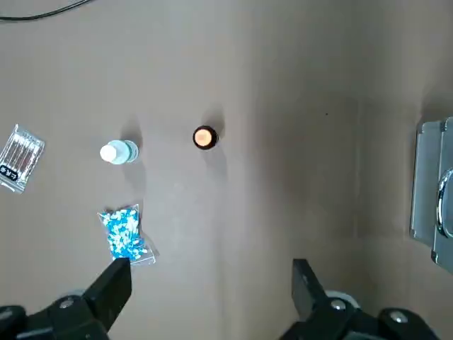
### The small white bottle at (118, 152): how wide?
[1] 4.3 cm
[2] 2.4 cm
[1]

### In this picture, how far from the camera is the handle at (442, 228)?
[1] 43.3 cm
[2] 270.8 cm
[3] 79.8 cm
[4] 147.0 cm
[1]

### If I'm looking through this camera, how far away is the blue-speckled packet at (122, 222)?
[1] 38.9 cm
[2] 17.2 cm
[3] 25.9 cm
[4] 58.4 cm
[4]

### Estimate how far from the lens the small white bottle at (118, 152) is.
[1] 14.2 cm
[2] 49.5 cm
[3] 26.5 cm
[2]

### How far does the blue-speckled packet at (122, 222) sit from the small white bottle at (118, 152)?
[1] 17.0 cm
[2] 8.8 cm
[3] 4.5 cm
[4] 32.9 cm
[1]

